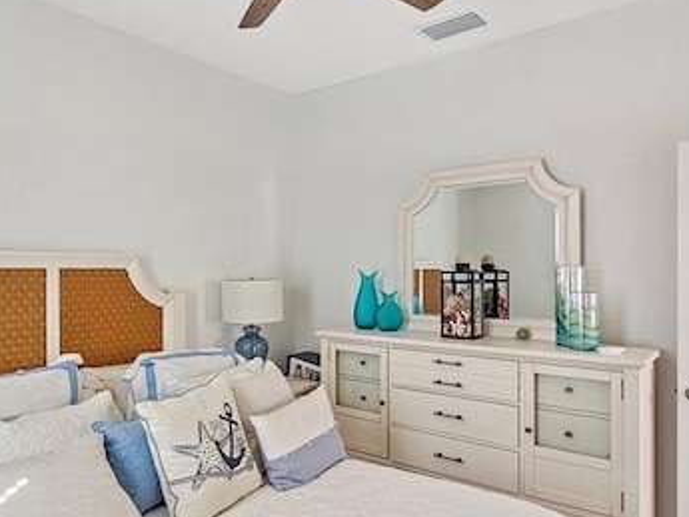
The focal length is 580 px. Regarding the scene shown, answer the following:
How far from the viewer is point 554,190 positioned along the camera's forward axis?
307 centimetres

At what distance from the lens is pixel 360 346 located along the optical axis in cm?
324

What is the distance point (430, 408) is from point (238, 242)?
4.93ft

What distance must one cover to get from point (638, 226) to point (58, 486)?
2.67m

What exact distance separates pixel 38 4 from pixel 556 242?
273 centimetres

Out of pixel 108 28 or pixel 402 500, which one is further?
pixel 108 28

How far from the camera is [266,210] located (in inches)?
149

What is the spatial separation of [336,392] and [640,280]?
5.33 feet

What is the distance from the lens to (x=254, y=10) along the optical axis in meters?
2.12

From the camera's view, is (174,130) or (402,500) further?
(174,130)

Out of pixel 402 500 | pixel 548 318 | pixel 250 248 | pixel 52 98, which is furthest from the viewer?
pixel 250 248

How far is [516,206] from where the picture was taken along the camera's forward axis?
3.21 metres

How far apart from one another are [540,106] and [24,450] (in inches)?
112

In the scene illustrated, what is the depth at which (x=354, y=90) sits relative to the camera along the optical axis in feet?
12.5

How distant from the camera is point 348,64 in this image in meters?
3.54

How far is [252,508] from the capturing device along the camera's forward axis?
1.97m

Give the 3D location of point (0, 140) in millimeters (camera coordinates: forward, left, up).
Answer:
(2354, 1493, 513)

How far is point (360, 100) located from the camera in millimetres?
3795

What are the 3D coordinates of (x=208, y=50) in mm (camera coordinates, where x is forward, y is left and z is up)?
(3191, 769, 1161)

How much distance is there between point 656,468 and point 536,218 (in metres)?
1.27

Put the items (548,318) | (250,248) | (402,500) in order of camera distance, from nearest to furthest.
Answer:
(402,500), (548,318), (250,248)

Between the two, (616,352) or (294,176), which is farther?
(294,176)

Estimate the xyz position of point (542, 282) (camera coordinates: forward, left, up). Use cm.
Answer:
(312, -99, -12)
